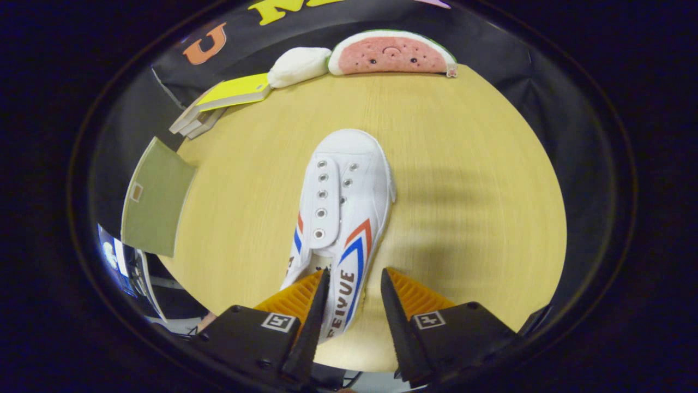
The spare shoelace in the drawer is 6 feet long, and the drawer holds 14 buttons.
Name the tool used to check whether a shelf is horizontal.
A spirit level.
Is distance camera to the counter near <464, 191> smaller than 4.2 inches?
no
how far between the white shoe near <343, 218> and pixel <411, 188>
approximately 3.3 inches
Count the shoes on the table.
There is one shoe on the table.
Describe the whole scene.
A white sneaker with red and blue stripes lies on a light wooden table, with the two jaws of a gripper reaching toward it. A watermelon-slice plush toy, a soft white object and some book-like items sit around the far and left edges. Dark material with colourful letters on it surrounds the back of the table.
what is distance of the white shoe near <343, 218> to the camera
approximately 5.6 inches
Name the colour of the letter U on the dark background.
The letter U is orange.
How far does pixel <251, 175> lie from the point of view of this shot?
approximately 9.9 inches
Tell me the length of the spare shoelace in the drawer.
The spare shoelace is 6 feet long.
